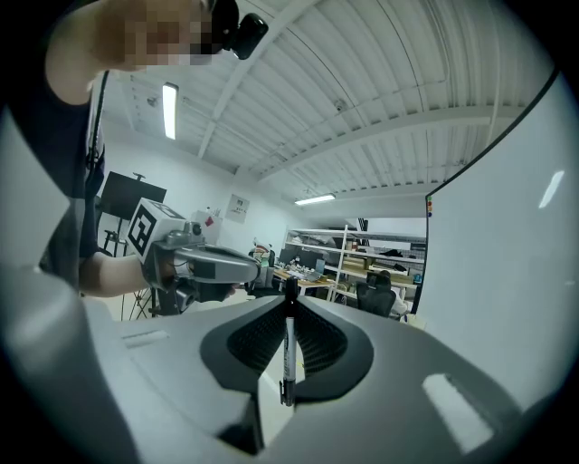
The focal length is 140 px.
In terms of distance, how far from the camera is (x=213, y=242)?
226.9cm

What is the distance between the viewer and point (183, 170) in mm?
2227

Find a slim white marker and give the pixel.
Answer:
(288, 354)

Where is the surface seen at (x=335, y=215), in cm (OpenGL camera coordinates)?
(122.0, 40.0, -373.0)

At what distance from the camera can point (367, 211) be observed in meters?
3.079

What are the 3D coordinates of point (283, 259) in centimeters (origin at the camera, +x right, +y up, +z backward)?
(-21.7, -78.8, -348.9)

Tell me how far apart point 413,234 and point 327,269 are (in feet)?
6.663

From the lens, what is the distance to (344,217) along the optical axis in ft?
11.688

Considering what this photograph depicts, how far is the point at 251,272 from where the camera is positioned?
152 millimetres

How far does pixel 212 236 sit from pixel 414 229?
561.9 centimetres

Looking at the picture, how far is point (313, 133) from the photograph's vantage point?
1707 mm

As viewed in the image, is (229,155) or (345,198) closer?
(229,155)

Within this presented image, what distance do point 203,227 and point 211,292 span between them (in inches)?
95.11

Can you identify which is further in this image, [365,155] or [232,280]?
[365,155]

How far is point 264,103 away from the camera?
1332 millimetres

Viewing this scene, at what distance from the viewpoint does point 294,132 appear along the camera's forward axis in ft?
5.791

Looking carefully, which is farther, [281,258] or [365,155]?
[281,258]

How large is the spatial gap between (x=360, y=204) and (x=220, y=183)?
3401mm
